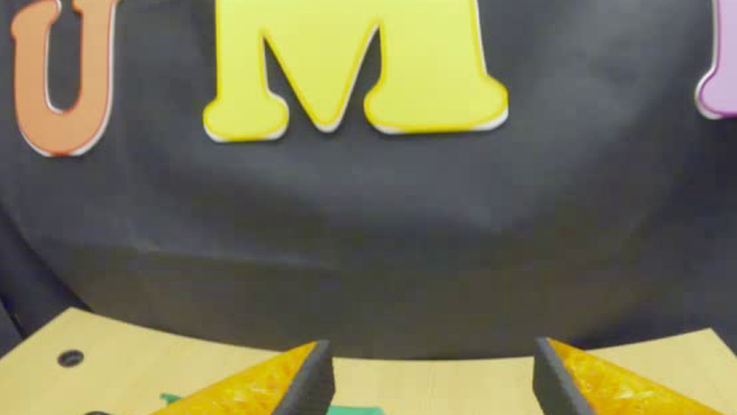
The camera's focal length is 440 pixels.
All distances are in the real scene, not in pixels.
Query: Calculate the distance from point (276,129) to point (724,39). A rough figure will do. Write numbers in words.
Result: fifty-two centimetres
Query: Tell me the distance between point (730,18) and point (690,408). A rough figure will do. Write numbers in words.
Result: forty-eight centimetres
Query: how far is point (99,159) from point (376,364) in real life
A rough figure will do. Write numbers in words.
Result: fifty centimetres
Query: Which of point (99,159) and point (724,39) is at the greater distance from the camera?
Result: point (99,159)
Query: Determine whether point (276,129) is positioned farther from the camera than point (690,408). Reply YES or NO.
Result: YES
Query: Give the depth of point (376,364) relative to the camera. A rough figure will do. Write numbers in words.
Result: fifty-five centimetres
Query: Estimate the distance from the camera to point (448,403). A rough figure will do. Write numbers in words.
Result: forty-five centimetres
